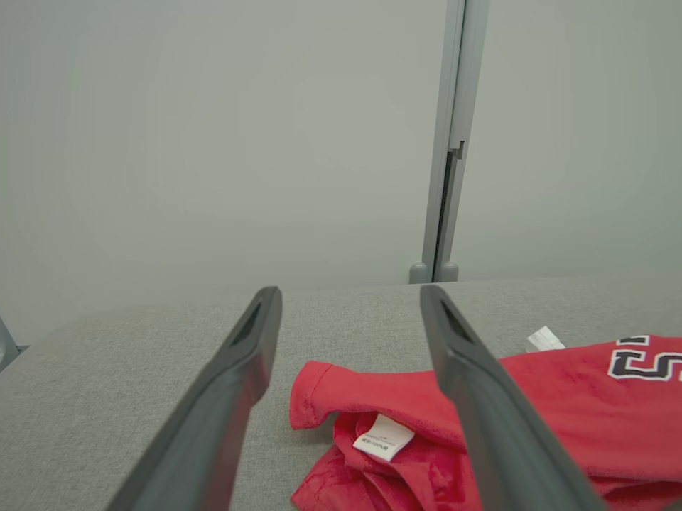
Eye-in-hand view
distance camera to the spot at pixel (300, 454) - 23.2cm.
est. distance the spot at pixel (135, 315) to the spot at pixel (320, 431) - 30.0cm.
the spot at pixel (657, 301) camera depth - 39.9cm.
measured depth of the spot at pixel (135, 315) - 42.8cm.
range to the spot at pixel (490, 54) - 61.5cm.
